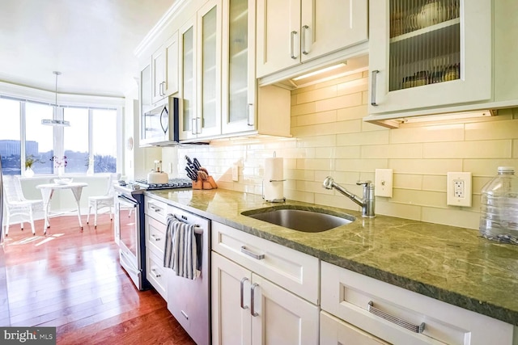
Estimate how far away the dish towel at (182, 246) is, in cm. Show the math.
Endpoints: (186, 220), (182, 277)
Physical size ≈ 33.4 cm
Size in pixels = sqrt((186 - 182)^2 + (277 - 220)^2) = 57 px
Focal length ≈ 250 px
Depth = focal length * physical size / size in pixels = 250 * 33.4 / 57 = 146.5 cm
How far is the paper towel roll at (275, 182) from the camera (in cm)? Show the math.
Endpoints: (274, 156), (274, 202)
Physical size ≈ 29.9 cm
Size in pixels = 202 - 156 = 46 px
Depth = focal length * physical size / size in pixels = 250 * 29.9 / 46 = 162.5 cm
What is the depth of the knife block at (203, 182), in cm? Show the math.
Endpoints: (191, 185), (216, 182)
Physical size ≈ 23.0 cm
Size in pixels = sqrt((216 - 191)^2 + (185 - 182)^2) = 25 px
Depth = focal length * physical size / size in pixels = 250 * 23.0 / 25 = 230.0 cm
